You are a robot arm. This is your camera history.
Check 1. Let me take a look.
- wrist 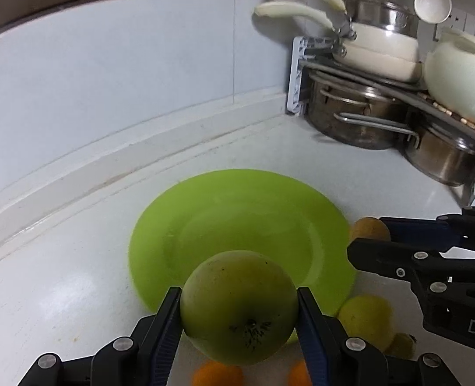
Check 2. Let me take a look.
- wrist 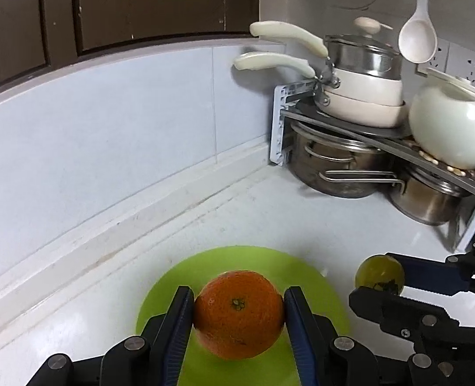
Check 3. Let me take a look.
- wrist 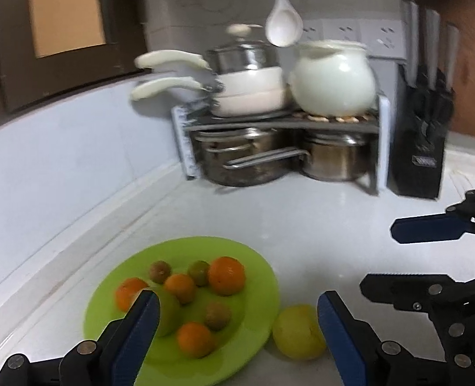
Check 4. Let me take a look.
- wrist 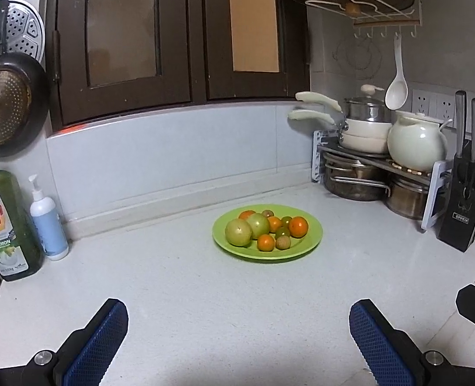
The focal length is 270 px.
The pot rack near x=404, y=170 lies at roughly 53.7 cm from the camera.
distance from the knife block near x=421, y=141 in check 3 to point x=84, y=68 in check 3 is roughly 61.2 cm
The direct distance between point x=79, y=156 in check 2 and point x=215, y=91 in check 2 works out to 22.1 cm.
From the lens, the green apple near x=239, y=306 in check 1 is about 8.6 cm away.
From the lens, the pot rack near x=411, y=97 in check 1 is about 33.1 cm away.
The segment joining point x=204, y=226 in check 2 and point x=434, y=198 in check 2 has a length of 38.8 cm.
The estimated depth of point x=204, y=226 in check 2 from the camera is 39.9 cm.
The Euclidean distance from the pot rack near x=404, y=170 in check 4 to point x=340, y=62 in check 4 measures 40.2 cm.
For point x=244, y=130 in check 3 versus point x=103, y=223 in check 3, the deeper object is point x=244, y=130 in check 3.
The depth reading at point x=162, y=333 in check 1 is 7.7 cm.
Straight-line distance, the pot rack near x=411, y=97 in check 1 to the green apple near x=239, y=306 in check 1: 40.7 cm.
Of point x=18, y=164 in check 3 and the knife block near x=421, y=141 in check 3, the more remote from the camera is the knife block near x=421, y=141 in check 3.
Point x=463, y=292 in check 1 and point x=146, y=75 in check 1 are 38.6 cm apart.
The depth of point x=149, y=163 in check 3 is 51.5 cm.
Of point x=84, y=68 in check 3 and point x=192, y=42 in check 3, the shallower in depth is point x=84, y=68 in check 3.
